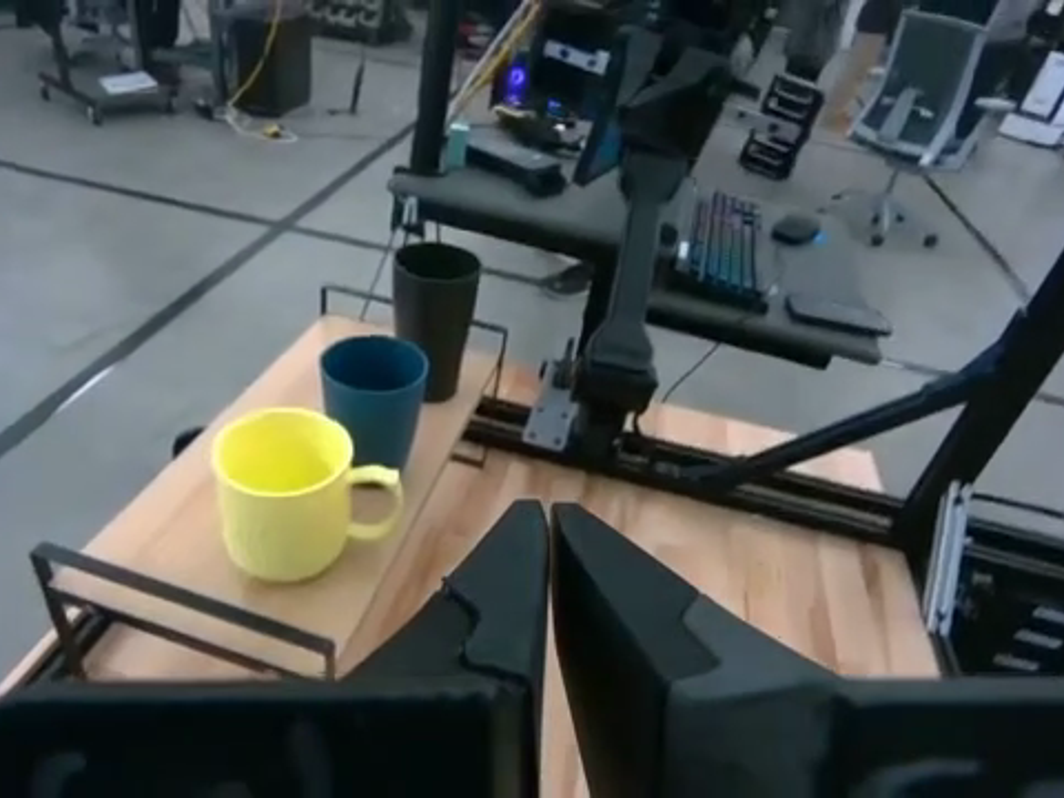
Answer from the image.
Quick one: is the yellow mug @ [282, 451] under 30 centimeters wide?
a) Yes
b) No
a)
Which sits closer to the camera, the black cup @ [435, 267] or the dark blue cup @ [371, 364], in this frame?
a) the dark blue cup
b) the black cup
a)
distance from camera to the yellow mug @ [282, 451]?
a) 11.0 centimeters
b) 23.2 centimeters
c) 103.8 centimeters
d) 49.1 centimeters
d)
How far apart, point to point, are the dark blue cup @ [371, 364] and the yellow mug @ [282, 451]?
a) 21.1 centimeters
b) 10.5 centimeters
b)
